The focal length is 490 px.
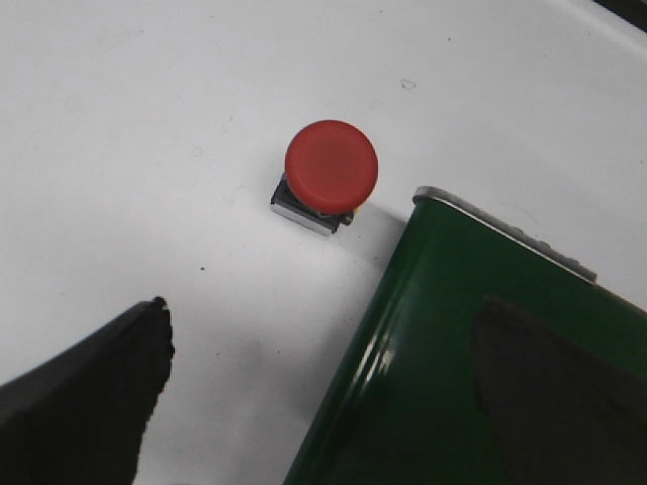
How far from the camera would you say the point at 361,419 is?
7.37 inches

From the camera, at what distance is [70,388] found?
0.075 m

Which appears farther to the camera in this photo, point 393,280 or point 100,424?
point 393,280

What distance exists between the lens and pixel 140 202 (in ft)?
0.840

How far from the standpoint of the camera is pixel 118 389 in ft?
0.291

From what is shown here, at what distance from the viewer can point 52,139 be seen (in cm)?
25.5

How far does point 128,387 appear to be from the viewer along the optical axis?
0.092m

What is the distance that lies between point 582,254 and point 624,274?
0.028 metres

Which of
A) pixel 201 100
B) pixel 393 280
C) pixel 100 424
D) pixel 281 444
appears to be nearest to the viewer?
pixel 100 424

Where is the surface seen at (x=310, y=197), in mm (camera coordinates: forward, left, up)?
(194, 5, 9)

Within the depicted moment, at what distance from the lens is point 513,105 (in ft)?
0.979

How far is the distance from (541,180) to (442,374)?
0.501ft

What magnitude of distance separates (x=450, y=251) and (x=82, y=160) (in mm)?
188

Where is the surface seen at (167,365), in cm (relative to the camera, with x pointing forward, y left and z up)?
(10.9, 3.4, -3.2)

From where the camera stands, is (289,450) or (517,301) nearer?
(517,301)

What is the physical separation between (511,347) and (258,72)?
22.3 centimetres

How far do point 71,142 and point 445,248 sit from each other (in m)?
0.194

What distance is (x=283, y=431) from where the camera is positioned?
0.811 feet

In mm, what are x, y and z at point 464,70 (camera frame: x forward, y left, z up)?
(298, -84, 90)

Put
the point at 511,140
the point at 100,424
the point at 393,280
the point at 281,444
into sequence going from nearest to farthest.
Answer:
the point at 100,424 → the point at 393,280 → the point at 281,444 → the point at 511,140

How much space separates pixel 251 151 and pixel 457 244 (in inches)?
4.89

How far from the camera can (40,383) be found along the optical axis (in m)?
0.075

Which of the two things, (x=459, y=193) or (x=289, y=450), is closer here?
(x=289, y=450)
